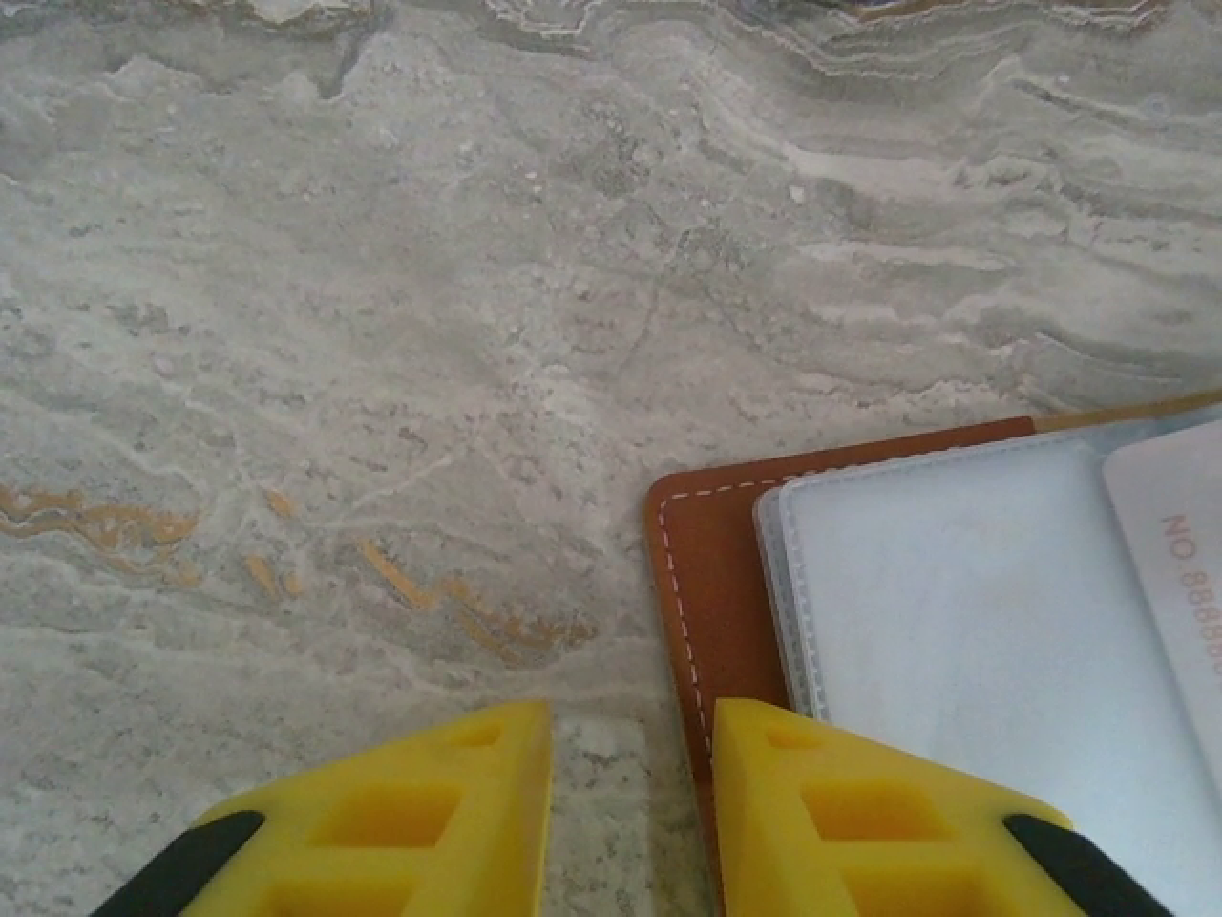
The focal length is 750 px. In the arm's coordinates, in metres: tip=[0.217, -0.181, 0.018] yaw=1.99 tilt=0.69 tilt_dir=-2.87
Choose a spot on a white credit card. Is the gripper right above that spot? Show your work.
White credit card: at (1165, 478)
Where the gripper would land: (626, 736)
Gap right in the picture ≈ 0.071 m
Gap up in the picture ≈ 0.032 m
Picture right, in the arm's axes = (cos(yaw), sin(yaw)) = (cos(1.99), sin(1.99)) = (-0.407, 0.913)
Picture up, in the arm's axes = (-sin(yaw), cos(yaw)) = (-0.913, -0.407)
Move = gap right · picture right + gap up · picture up = 0.071 · (-0.407, 0.913) + 0.032 · (-0.913, -0.407) = (-0.058, 0.052) m
New position = tip + move = (0.217, -0.181) + (-0.058, 0.052) = (0.159, -0.129) m
Length of the move = √((-0.058)² + 0.052²) = 0.078 m
Lined up (within 0.02 m)? 0.078 ≥ 0.02, so no
